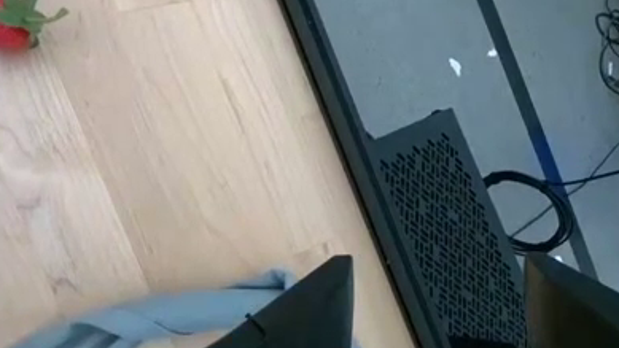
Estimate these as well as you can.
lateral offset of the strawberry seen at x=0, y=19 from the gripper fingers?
Left by 22.2 centimeters.
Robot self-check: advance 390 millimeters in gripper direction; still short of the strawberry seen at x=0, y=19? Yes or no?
No.
